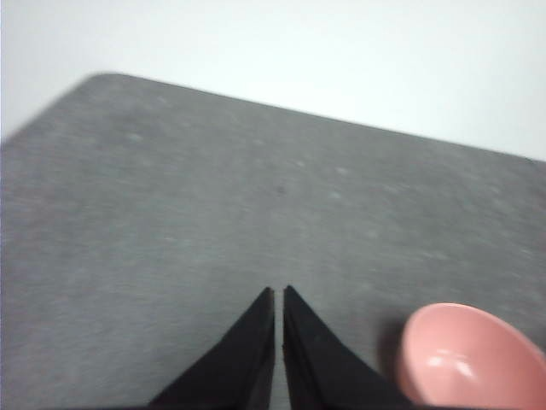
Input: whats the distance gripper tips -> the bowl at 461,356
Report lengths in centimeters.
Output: My estimate: 28.5cm.
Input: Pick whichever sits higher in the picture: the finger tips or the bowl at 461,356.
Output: In the picture, the finger tips appear higher than the bowl at 461,356.
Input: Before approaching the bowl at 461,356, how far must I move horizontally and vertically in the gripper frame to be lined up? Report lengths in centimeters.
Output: Shift 15.7cm right and 17.0cm down.
